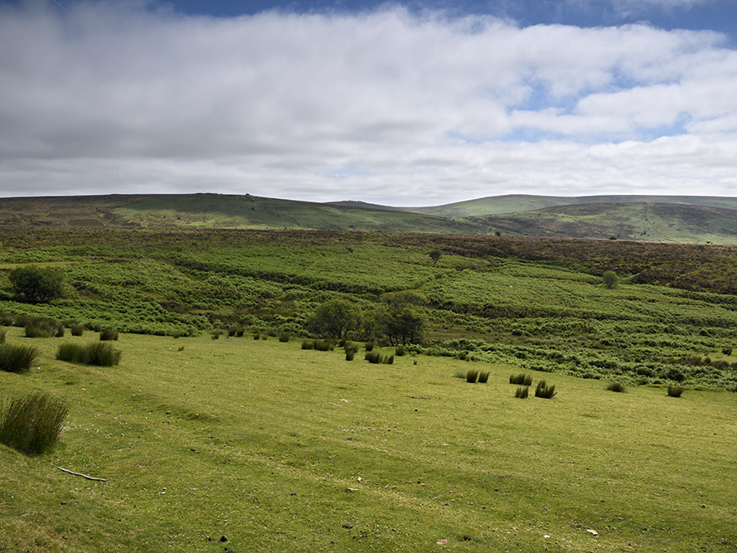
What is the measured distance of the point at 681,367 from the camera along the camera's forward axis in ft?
92.8

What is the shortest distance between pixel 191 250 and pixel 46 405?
73.9m

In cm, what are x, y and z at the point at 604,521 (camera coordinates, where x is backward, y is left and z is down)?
(-675, -359, 373)

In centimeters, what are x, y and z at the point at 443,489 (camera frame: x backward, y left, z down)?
(-749, -125, 355)

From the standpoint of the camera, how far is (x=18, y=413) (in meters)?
7.07

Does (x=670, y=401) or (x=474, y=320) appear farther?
(x=474, y=320)

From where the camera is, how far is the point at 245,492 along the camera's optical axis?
677 cm

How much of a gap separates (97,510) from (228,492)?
167 centimetres

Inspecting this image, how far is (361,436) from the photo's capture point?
9717mm

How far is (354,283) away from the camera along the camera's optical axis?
63.1 metres

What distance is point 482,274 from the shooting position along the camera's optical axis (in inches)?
2965

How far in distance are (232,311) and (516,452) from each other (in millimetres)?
41093

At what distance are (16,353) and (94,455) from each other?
19.8 ft

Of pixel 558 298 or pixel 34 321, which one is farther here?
pixel 558 298

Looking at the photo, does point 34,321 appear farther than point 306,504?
Yes

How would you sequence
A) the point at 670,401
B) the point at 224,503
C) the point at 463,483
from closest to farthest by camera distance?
the point at 224,503 < the point at 463,483 < the point at 670,401

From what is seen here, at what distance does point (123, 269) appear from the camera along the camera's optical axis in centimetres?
5529

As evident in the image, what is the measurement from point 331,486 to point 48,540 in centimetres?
378

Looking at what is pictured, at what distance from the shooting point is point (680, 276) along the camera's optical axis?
7349 cm

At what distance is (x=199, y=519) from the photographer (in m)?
5.92

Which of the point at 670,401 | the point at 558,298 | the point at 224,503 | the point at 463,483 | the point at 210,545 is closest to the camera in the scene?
the point at 210,545

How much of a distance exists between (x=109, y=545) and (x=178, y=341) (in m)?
20.6

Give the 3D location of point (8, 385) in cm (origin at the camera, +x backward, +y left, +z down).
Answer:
(-1014, 790, 239)
